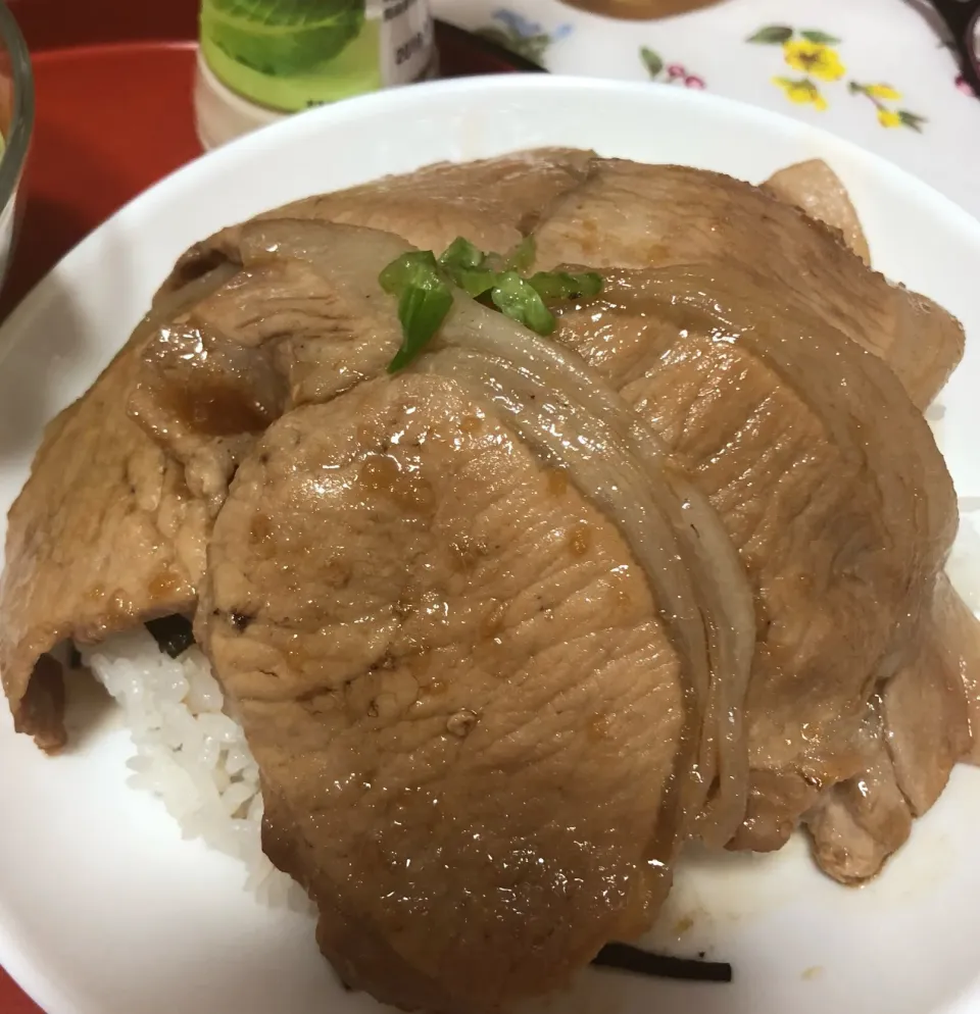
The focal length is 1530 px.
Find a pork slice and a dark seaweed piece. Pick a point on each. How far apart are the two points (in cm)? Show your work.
Pork slice: at (786, 500), depth ≈ 28.7 cm
Dark seaweed piece: at (662, 964), depth ≈ 31.9 cm
Offset in the image plane ≈ 9.9 cm
Depth offset = 31.9 - 28.7 = 3.2 cm
Straight-line distance = sqrt(offset in the image plane^2 + depth offset^2) = sqrt(9.9^2 + 3.2^2) = 10.4 cm
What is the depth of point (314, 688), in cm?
28.4
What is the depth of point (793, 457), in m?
0.287
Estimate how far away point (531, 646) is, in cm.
27.7
